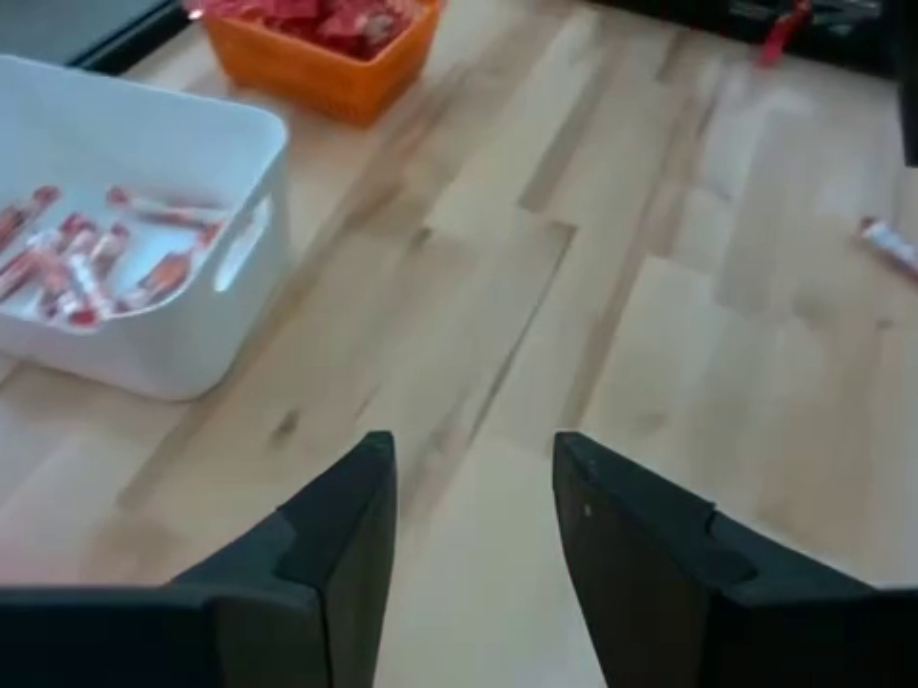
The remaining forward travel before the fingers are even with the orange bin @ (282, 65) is 36 centimetres.
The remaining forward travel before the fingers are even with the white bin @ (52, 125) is 28 centimetres.
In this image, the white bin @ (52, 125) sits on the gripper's left.
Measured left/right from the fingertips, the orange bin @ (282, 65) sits 11 centimetres left.
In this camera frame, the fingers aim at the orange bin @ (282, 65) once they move up.
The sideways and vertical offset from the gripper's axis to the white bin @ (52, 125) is 22 centimetres left and 6 centimetres up.
